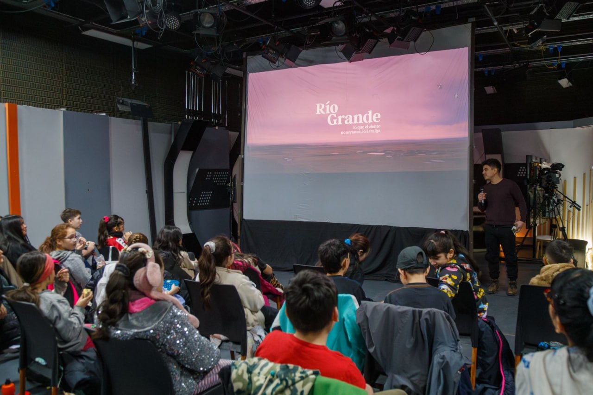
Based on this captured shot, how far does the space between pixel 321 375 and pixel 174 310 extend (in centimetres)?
85

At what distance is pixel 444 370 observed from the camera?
2.04m

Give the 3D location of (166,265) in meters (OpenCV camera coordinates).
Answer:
(-1.02, 0.53, 3.56)

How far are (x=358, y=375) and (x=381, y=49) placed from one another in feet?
18.9

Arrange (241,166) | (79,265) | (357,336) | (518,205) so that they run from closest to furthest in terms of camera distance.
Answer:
(357,336), (79,265), (518,205), (241,166)

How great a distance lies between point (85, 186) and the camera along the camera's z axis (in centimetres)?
668

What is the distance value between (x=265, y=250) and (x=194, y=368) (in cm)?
521

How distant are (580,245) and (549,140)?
2.70 meters

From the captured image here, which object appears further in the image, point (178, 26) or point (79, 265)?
point (178, 26)

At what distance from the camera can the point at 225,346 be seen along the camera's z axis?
2.89 metres

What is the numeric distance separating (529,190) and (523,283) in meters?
1.66

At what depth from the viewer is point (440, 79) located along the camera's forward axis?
6043 mm

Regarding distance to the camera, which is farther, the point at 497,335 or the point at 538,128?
the point at 538,128

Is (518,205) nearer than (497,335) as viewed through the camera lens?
No

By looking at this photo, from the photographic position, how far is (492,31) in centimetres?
788

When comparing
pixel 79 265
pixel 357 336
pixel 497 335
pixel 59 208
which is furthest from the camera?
pixel 59 208

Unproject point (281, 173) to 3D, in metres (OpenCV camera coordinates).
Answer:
(-0.23, -0.38, 7.19)

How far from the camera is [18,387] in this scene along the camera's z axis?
3037 mm

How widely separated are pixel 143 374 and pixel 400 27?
528 cm

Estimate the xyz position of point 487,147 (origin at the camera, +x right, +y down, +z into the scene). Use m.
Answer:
(3.49, -0.91, 8.29)

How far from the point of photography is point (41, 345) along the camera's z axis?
2.49 m

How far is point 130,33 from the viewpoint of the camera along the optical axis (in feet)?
24.2

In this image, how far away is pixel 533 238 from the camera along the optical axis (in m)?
7.42
